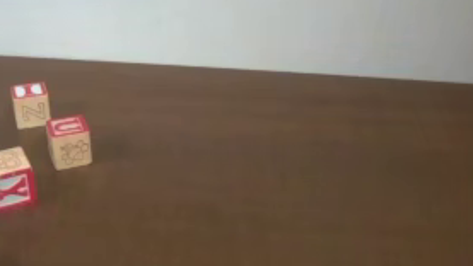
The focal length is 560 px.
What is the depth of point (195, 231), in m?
0.38
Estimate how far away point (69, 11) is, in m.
0.62
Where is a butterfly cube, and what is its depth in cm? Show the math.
Pixel: (7, 167)
Endpoints: (3, 150), (16, 207)
Size in pixels = sqrt((16 - 3)^2 + (207 - 150)^2) = 58 px
Real size: about 4.2 cm
Distance = focal length * real size / size in pixels = 560 * 4.2 / 58 = 40.6 cm
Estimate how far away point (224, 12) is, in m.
0.60
